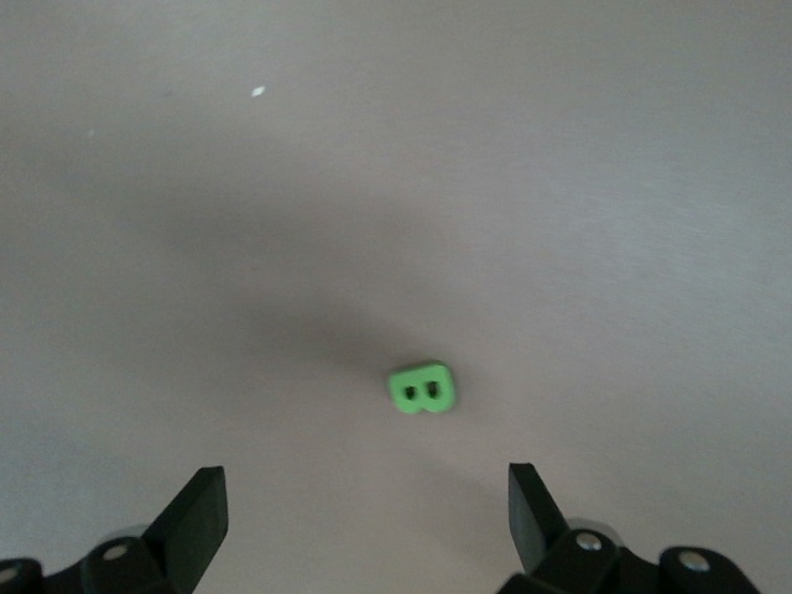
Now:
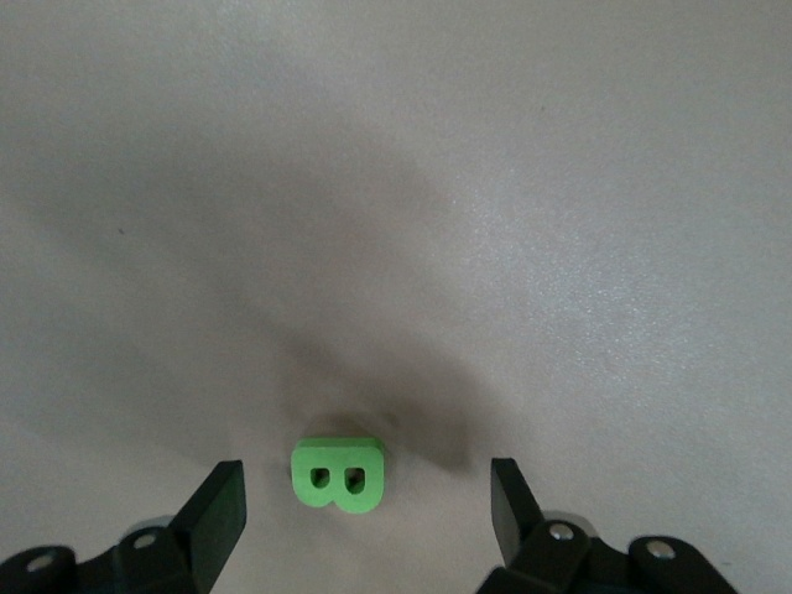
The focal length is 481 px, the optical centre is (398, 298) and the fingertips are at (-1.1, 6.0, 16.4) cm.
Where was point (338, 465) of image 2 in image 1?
[420, 382]
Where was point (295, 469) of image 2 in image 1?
[393, 390]
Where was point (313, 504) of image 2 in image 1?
[408, 411]
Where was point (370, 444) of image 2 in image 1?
[438, 365]
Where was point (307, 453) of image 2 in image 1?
[398, 377]
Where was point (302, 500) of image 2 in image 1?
[400, 409]
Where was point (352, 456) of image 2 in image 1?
[428, 374]
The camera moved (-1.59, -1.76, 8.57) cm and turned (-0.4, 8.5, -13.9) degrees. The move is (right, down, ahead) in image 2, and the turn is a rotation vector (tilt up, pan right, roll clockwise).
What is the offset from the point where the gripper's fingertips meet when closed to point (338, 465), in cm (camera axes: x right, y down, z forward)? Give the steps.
In image 1: (420, 382)
Lens distortion: small
Without the rotation = (420, 382) rotated by (0.4, -8.5, 13.9) degrees = (329, 373)
Parallax in y = 373 - 465 = -92 px
Pixels from centre = 373 - 298 = 75 px
Depth = (focal length * move down - pixels from centre * move ahead) / parallax = (481 * (-1.76) - 75 * 8.57) / (-92) = (-846.56 - 642.75) / (-92) = -1489.31 / (-92) = 16.2 cm
Right of the camera = (x - centre x) * depth / focal length = (338 - 398) * 16.2 / 481 = -2.0 cm
Down from the camera = (y - centre y) * depth / focal length = (465 - 298) * 16.2 / 481 = 5.6 cm
From the fingertips = (right, down, depth) - fingertips = (-2.0, 5.6, 16.2) - (-1.1, 6.0, 16.4) = (-0.9, -0.4, -0.2) cm
Between the fingers? yes
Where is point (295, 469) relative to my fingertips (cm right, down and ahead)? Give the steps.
In image 1: (393, 390)
Lens distortion: small
Without the rotation = (393, 390) rotated by (0.4, -8.5, 13.9) degrees = (300, 375)
Parallax in y = 375 - 469 = -94 px
Pixels from centre = 375 - 298 = 77 px
Depth = (focal length * move down - pixels from centre * move ahead) / parallax = (481 * (-1.76) - 77 * 8.57) / (-94) = (-846.56 - 659.89) / (-94) = -1506.45 / (-94) = 16.0 cm
Right of the camera = (x - centre x) * depth / focal length = (295 - 398) * 16.0 / 481 = -3.4 cm
Down from the camera = (y - centre y) * depth / focal length = (469 - 298) * 16.0 / 481 = 5.7 cm
From the fingertips = (right, down, depth) - fingertips = (-3.4, 5.7, 16.0) - (-1.1, 6.0, 16.4) = (-2.3, -0.3, -0.4) cm
Between the fingers? maybe
